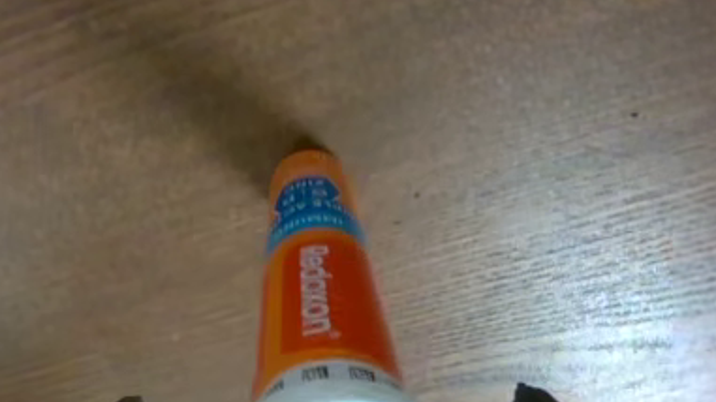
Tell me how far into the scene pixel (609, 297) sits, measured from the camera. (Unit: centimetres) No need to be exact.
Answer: 24 cm
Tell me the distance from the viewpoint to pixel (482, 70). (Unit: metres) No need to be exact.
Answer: 0.21 m
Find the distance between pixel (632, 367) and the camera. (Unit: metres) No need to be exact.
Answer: 0.25 m
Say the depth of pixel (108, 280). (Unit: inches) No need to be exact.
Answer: 9 in
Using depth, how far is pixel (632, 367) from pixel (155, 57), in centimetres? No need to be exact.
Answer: 22 cm
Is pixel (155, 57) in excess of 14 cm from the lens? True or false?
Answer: true
